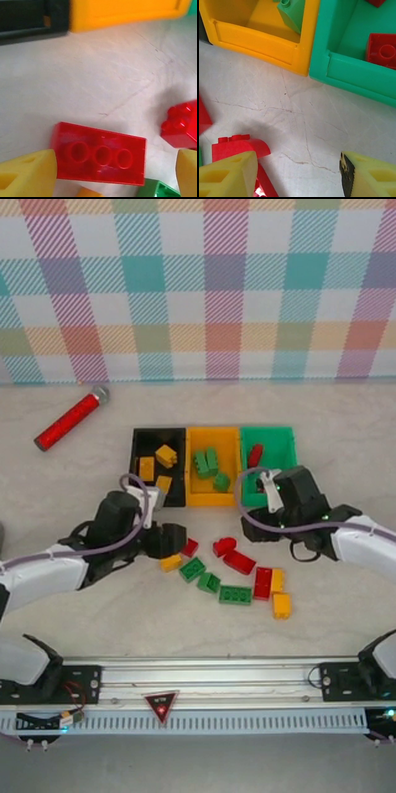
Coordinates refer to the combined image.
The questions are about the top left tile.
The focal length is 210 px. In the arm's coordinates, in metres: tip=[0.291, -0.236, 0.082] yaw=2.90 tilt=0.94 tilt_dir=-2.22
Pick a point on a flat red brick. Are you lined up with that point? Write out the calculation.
Flat red brick: pixel (99, 159)
Going straight down, the gripper lands at: (82, 163)
Gap right in the image ≈ 0.012 m
Gap up in the image ≈ 0.002 m
Image right, in the arm's axes = (cos(yaw), sin(yaw)) = (cos(2.90), sin(2.90)) = (-0.971, 0.239)
Image up, in the arm's axes = (-sin(yaw), cos(yaw)) = (-0.239, -0.971)
Move = gap right · image right + gap up · image up = 0.012 · (-0.971, 0.239) + 0.002 · (-0.239, -0.971) = (-0.012, 0.001) m
Target = tip + move = (0.291, -0.236) + (-0.012, 0.001) = (0.279, -0.235) m
Length of the move = √((-0.012)² + 0.001²) = 0.012 m
Lined up (within 0.02 m)? 0.012 < 0.02, so yes
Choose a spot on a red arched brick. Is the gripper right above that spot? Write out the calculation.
Red arched brick: pixel (188, 124)
Going straight down, the gripper lands at: (82, 163)
Gap right in the image ≈ 0.084 m
Gap up in the image ≈ 0.029 m
Image right, in the arm's axes = (cos(yaw), sin(yaw)) = (cos(2.90), sin(2.90)) = (-0.971, 0.239)
Image up, in the arm's axes = (-sin(yaw), cos(yaw)) = (-0.239, -0.971)
Move = gap right · image right + gap up · image up = 0.084 · (-0.971, 0.239) + 0.029 · (-0.239, -0.971) = (-0.088, -0.008) m
Target = tip + move = (0.291, -0.236) + (-0.088, -0.008) = (0.203, -0.244) m
Length of the move = √((-0.088)² + (-0.008)²) = 0.088 m
Lined up (within 0.02 m)? 0.088 ≥ 0.02, so no
